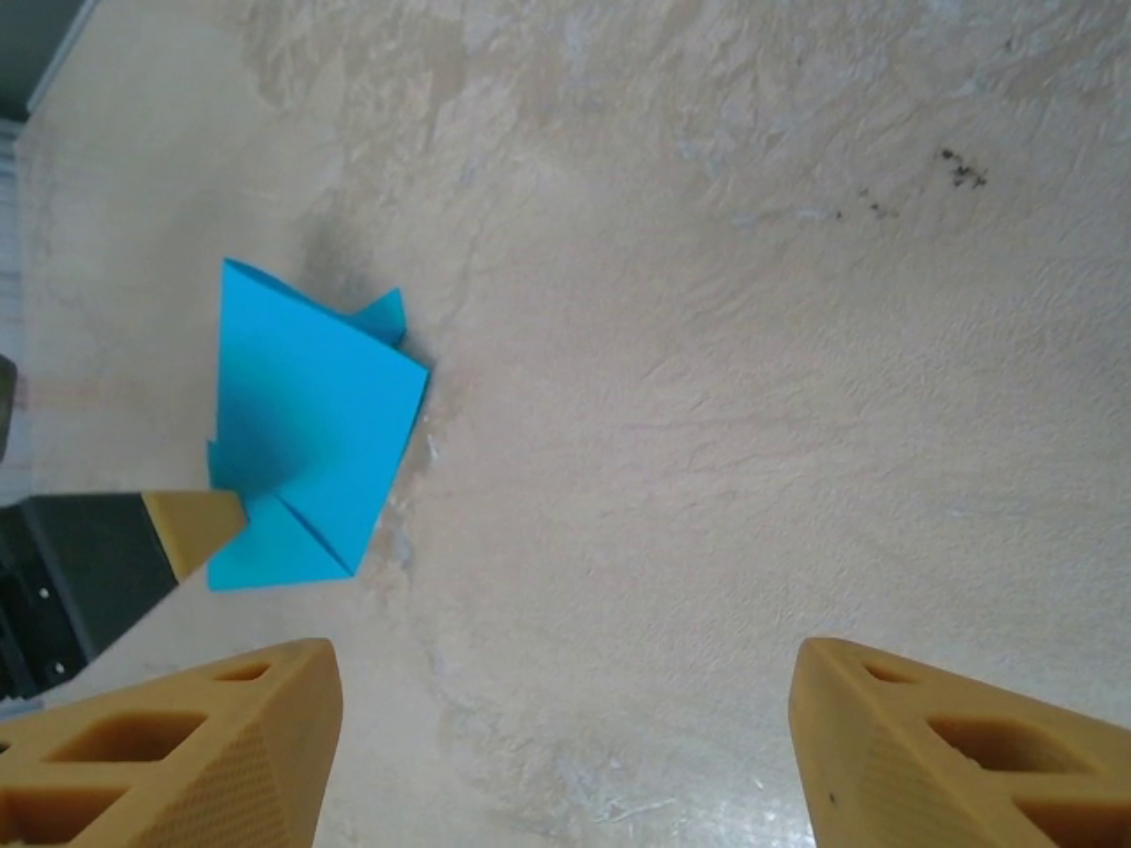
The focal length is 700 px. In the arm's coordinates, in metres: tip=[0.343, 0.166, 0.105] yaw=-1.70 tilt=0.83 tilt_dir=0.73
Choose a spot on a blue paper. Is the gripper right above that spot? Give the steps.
Blue paper: pixel (320, 401)
Where the gripper would land: (820, 572)
Gap right in the picture ~ -0.193 m
Gap up in the picture ~ 0.048 m
Picture right, in the arm's axes = (cos(yaw), sin(yaw)) = (cos(-1.70), sin(-1.70)) = (-0.129, -0.992)
Picture up, in the arm's axes = (-sin(yaw), cos(yaw)) = (0.992, -0.129)
Move = gap right * picture right + gap up * picture up = -0.193 * (-0.129, -0.992) + 0.048 * (0.992, -0.129) = (0.073, 0.185) m
Target = tip + move = (0.343, 0.166) + (0.073, 0.185) = (0.416, 0.351) m
Length of the move = sqrt(0.073**2 + 0.185**2) = 0.199 m
Lined up (within 0.02 m)? 0.199 >= 0.02, so no
